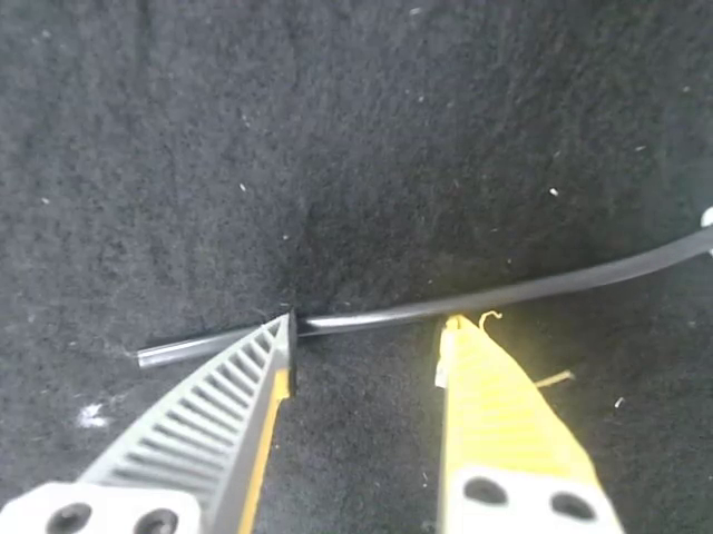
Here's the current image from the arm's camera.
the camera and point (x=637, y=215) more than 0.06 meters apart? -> Yes.
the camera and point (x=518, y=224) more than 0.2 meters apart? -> No.
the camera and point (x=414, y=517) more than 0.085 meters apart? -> Yes.
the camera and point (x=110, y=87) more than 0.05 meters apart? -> Yes.
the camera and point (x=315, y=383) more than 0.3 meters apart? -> No.
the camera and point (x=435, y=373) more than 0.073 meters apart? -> Yes.
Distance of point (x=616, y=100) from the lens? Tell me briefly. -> Roughly 0.103 meters from the viewpoint.
